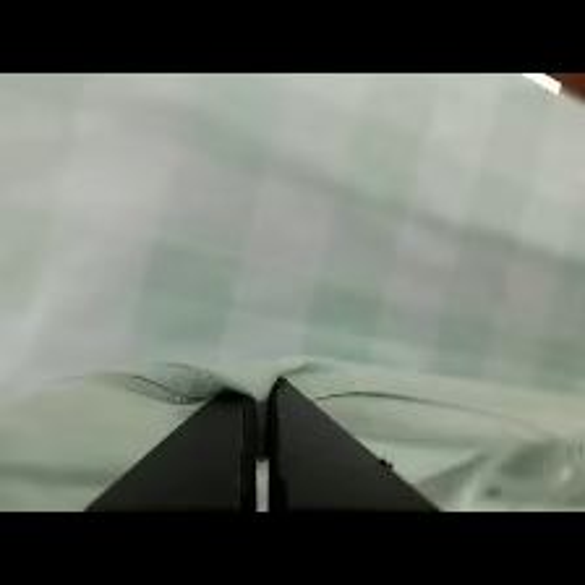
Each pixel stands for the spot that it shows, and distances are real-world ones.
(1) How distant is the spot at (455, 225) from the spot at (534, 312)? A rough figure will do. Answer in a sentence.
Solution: In the real scene, the spot at (534, 312) and the spot at (455, 225) are separated by 3 inches, point to point.
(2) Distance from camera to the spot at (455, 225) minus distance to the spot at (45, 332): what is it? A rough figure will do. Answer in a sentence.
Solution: How much farther the spot at (455, 225) is than the spot at (45, 332) from the camera: 3 inches.
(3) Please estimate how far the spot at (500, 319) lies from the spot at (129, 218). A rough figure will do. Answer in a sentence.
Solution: The distance separating the spot at (500, 319) and the spot at (129, 218) is roughly 8 inches.
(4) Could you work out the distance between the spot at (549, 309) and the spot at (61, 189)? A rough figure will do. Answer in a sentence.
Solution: The actual distance between the spot at (549, 309) and the spot at (61, 189) is close to 11 inches.
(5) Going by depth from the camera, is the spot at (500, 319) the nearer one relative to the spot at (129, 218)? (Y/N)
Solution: N.
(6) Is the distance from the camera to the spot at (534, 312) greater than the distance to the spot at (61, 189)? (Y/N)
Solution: Y.
